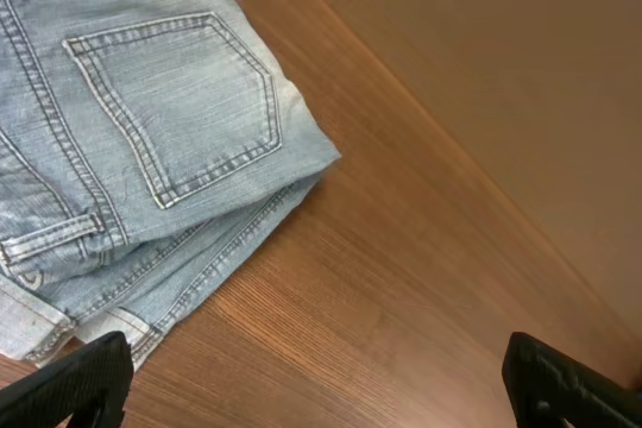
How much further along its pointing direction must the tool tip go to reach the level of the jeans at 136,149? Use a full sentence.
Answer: Along the gripper's pointing direction, the jeans at 136,149 lie ahead of the fingertips by 184 mm.
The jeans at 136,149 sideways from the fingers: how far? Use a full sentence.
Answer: The lateral move that lines the hand up with the jeans at 136,149 is 126 mm left.
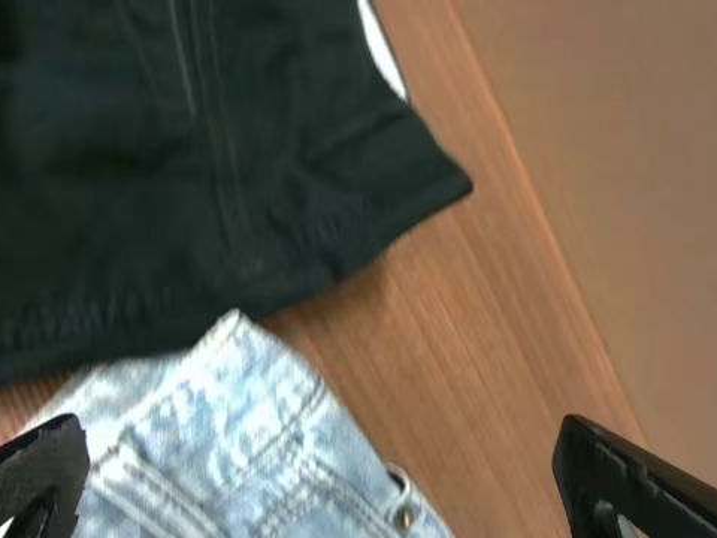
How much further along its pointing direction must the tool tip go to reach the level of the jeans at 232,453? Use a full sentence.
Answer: Along the gripper's pointing direction, the jeans at 232,453 lie ahead of the fingertips by 53 mm.
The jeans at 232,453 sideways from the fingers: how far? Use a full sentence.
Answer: The lateral move that lines the hand up with the jeans at 232,453 is 32 mm left.
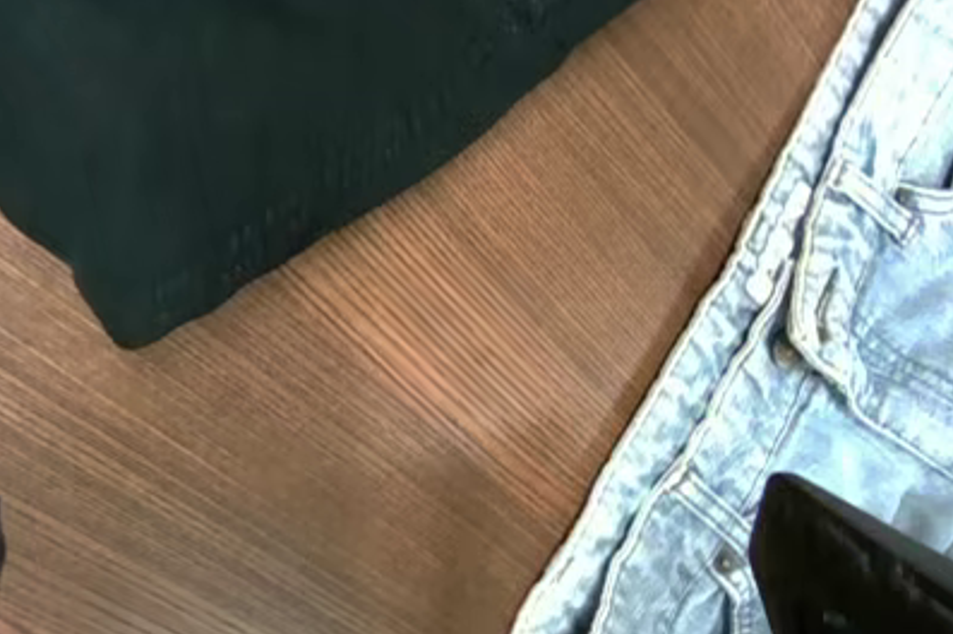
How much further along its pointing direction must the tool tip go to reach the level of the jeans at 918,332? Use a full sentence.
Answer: Along the gripper's pointing direction, the jeans at 918,332 lie ahead of the fingertips by 210 mm.
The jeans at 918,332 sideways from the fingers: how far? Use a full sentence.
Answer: The lateral move that lines the hand up with the jeans at 918,332 is 229 mm right.
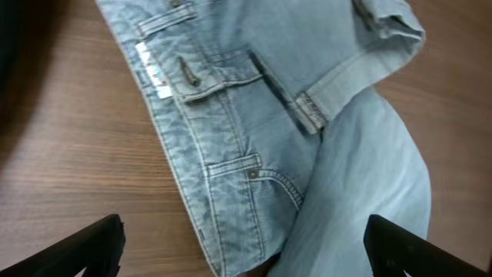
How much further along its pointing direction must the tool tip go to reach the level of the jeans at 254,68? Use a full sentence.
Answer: Along the gripper's pointing direction, the jeans at 254,68 lie ahead of the fingertips by 184 mm.
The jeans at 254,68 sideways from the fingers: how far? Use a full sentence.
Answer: The lateral move that lines the hand up with the jeans at 254,68 is 7 mm right.
